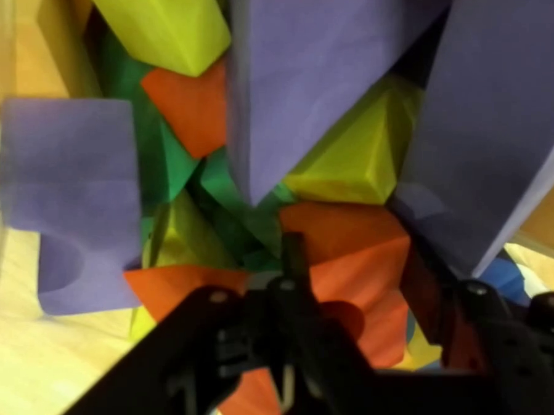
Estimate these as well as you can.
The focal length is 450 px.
[request] Horizontally speaking, is the yellow block at column 169, row 28 between the long purple block at column 68, row 191 and the right edge of the image?
[reply] yes
[request] If the arm carries something sideways from the orange block at column 188, row 98 to the long purple block at column 68, row 191, which direction does it move across the picture, left or right?
[reply] left
[request] If a hand at the photo's centre retreats from the orange block at column 188, row 98, does it go right or left?
[reply] right
